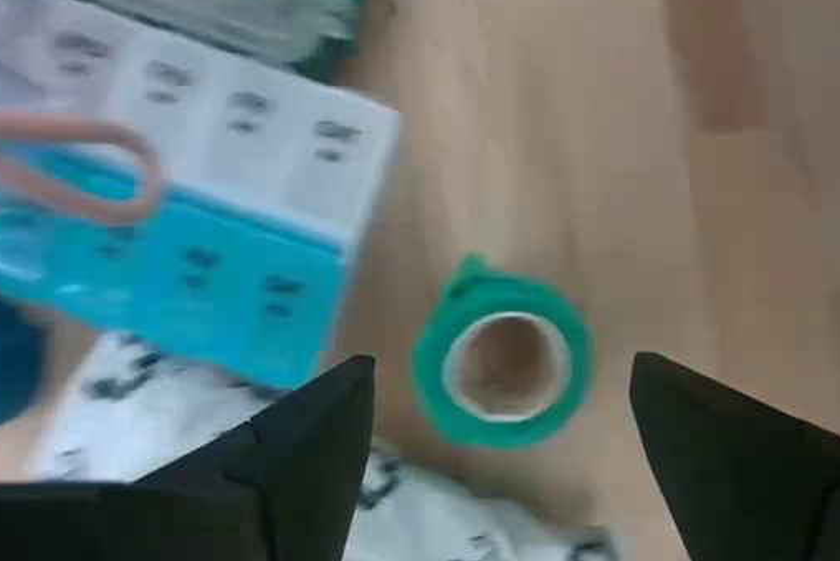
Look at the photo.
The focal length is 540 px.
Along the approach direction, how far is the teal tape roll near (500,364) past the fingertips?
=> 0.076 metres
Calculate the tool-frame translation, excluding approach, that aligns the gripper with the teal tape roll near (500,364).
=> 0.006 metres right, 0.041 metres down
